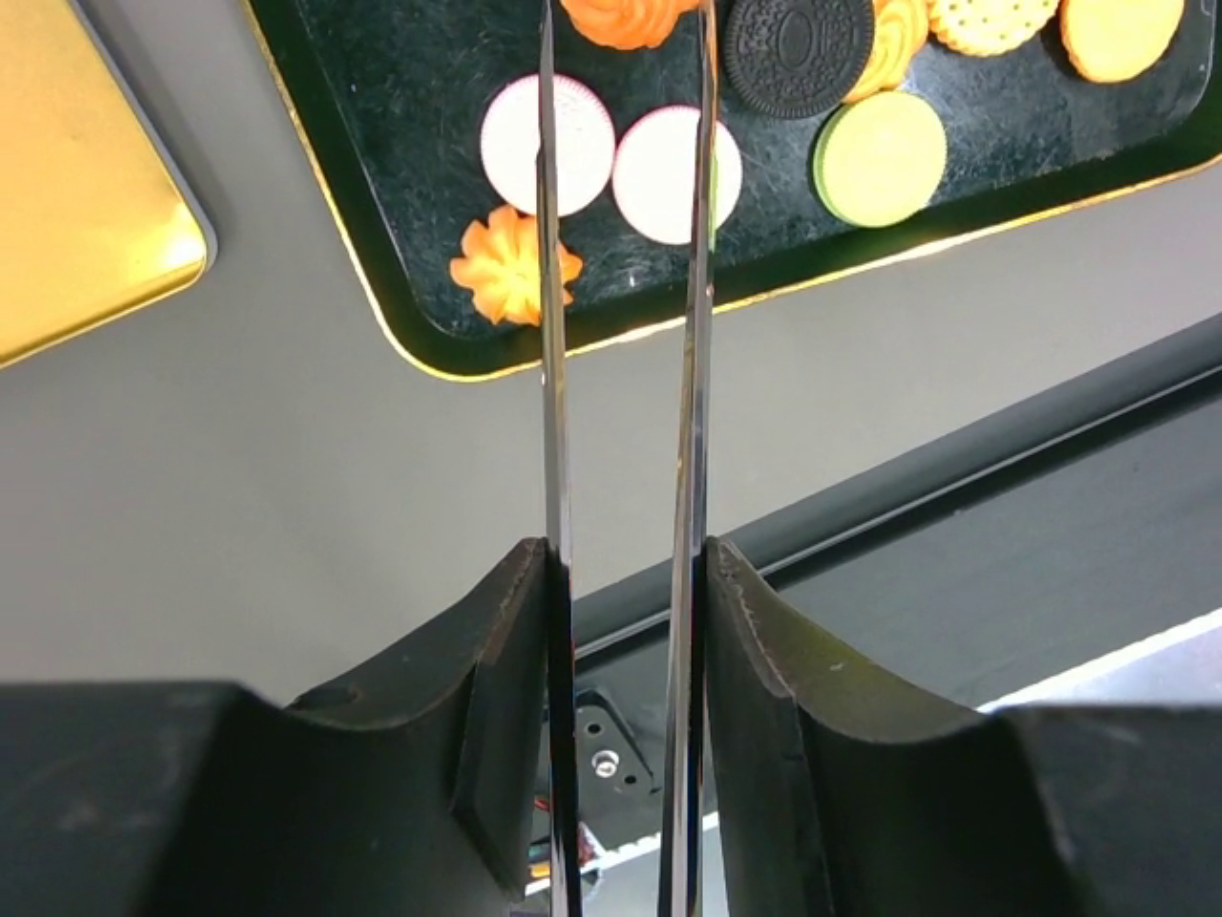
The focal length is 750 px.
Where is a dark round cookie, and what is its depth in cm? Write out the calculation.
Position in the image: (795, 52)
Edges: (724, 59), (867, 59)
Span in the image = 867 - 724 = 143 px
Actual span ~ 4.5 cm
Distance = focal length * actual span / span in the image = 750 * 4.5 / 143 = 23.6 cm
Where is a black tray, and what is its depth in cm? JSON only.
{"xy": [388, 81], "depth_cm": 24.4}
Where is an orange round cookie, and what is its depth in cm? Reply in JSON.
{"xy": [1114, 39], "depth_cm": 24.5}
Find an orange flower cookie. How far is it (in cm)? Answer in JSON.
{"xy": [499, 266], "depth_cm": 26.4}
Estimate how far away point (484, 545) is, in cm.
32.9
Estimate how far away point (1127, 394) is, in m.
0.324
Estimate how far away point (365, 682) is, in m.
0.078
